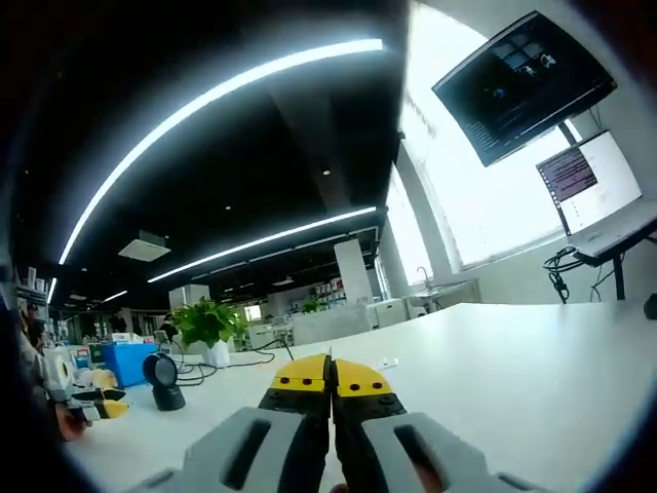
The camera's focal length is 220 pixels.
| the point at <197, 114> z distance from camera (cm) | 146 |
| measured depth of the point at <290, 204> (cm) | 347 |
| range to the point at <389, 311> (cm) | 286 |
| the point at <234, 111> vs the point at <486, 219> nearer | point at <486, 219> |
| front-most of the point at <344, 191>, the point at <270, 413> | point at <270, 413> |
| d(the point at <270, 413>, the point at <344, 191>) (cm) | 365 |
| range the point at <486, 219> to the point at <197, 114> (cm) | 269 |
